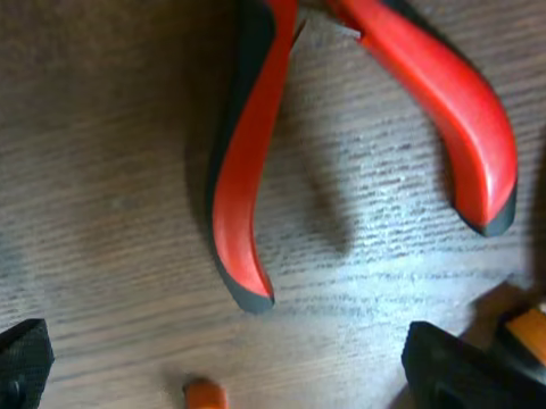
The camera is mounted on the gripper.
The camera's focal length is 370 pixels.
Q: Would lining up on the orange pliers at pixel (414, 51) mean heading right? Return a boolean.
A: true
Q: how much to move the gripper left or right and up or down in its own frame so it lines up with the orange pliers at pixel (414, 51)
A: right: 37 millimeters, up: 68 millimeters
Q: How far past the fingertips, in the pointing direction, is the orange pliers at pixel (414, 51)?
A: 5 millimeters
